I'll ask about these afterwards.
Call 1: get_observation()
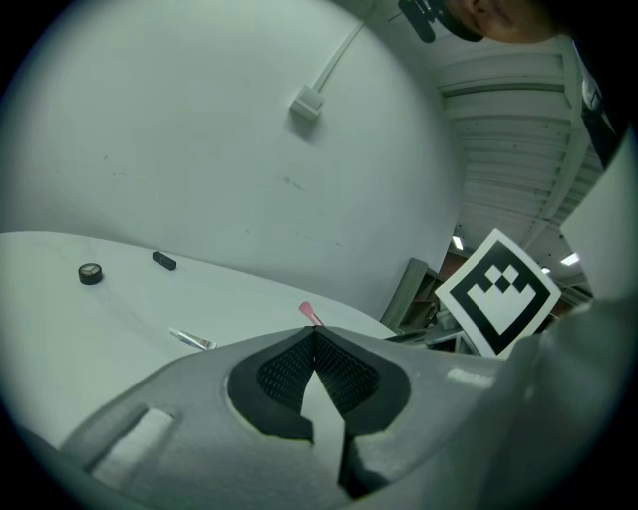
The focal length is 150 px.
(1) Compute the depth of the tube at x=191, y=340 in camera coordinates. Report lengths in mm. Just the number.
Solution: 163
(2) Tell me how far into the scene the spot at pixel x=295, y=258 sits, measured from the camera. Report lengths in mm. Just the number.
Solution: 544
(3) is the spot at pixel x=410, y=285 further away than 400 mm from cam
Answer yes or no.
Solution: yes
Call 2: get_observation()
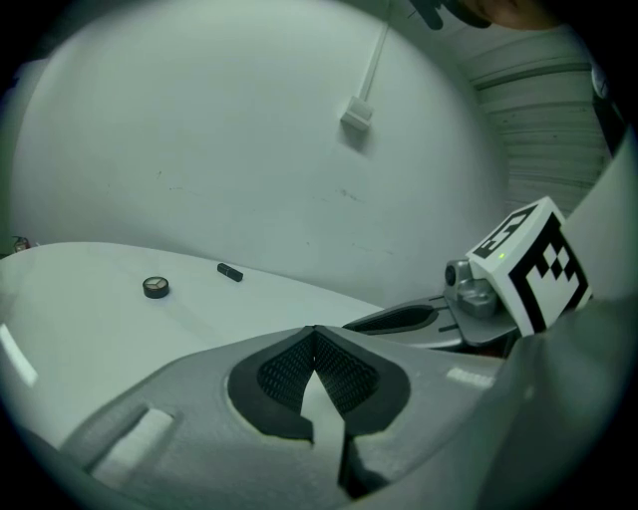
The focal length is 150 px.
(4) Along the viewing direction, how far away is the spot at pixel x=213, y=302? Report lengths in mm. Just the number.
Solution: 252
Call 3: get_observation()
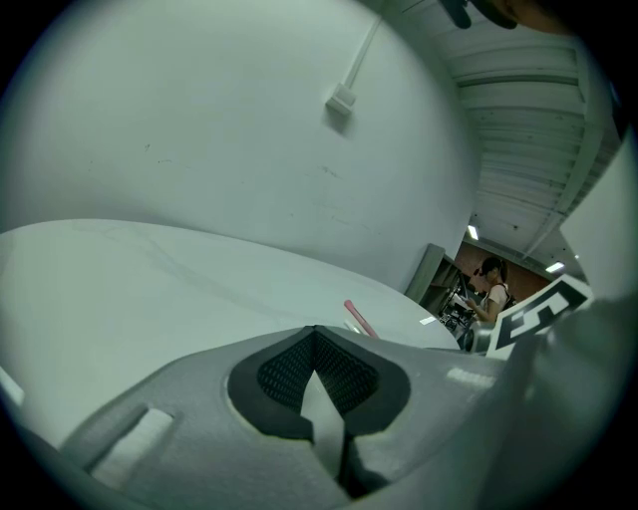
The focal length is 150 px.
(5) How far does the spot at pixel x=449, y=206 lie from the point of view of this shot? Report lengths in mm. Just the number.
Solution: 991
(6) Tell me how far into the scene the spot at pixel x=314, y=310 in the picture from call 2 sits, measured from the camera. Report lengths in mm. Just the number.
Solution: 357
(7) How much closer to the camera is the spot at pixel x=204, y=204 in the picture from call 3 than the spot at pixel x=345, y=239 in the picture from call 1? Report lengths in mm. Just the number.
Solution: 259
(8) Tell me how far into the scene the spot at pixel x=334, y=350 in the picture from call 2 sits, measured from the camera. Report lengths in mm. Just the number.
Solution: 81
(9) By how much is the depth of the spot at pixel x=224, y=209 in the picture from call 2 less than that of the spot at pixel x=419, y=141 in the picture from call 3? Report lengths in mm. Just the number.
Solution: 245
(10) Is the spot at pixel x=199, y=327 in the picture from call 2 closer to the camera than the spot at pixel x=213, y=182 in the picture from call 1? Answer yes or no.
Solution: yes
